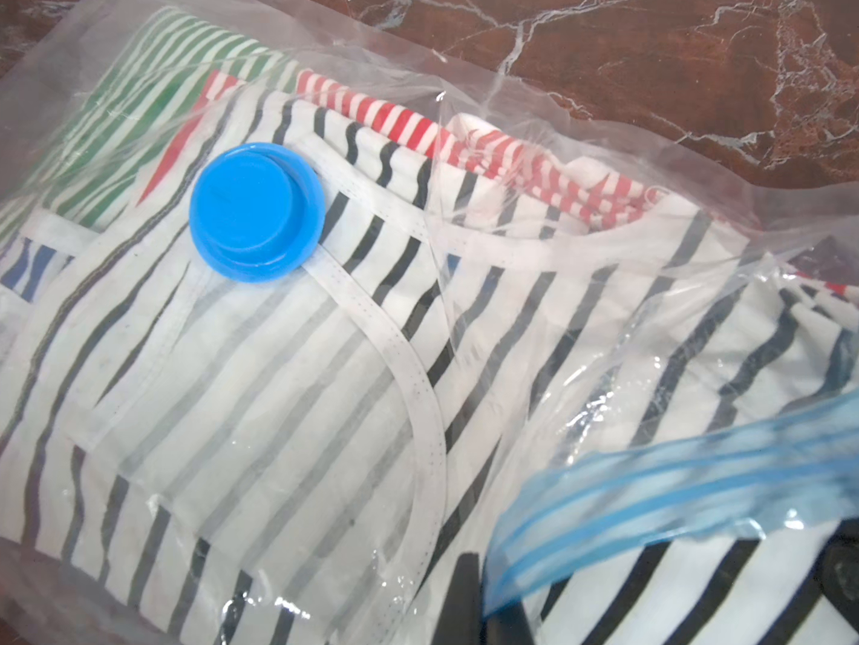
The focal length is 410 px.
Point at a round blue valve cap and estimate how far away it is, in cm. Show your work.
Location: (259, 200)
Edge pixels: (257, 143), (257, 281)
Apparent size = 281 - 143 = 138 px
Real size ≈ 5.1 cm
Distance = focal length × real size / apparent size = 410 × 5.1 / 138 = 15.2 cm
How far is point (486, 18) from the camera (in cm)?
24.2
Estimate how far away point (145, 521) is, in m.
0.158
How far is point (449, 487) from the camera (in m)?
0.162
